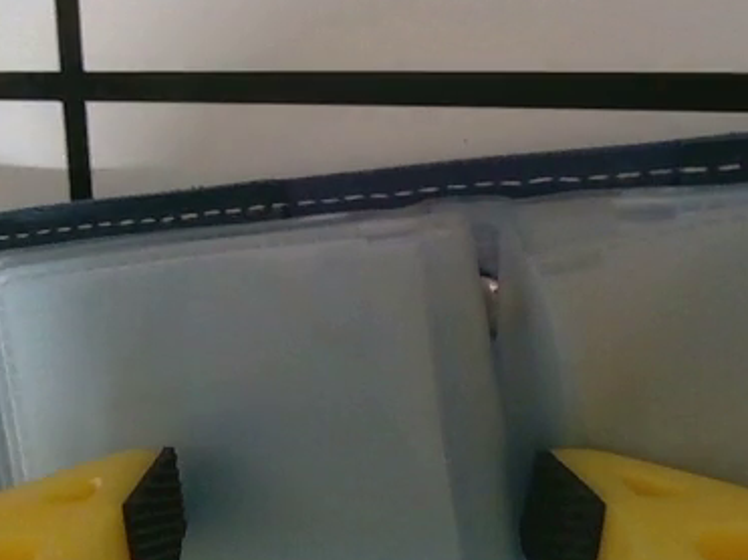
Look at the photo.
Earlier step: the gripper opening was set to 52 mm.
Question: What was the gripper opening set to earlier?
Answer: 52 mm

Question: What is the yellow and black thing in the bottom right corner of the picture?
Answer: It is one of the gripper's fingers, yellow with a ridged black pad.

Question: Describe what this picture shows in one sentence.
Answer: Two yellow gripper fingers with black pads are over a dark-edged item with cloudy clear plastic panels and white stitching, on a white surface with black lines.

Question: Report fingertip-to-point at pixel (x=307, y=369) range. Measure in cm. Answer in JSON.
Answer: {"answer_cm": 1.7}

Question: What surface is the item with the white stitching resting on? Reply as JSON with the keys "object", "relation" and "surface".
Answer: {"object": "stitched item with clear plastic", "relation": "on", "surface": "white surface with black lines"}

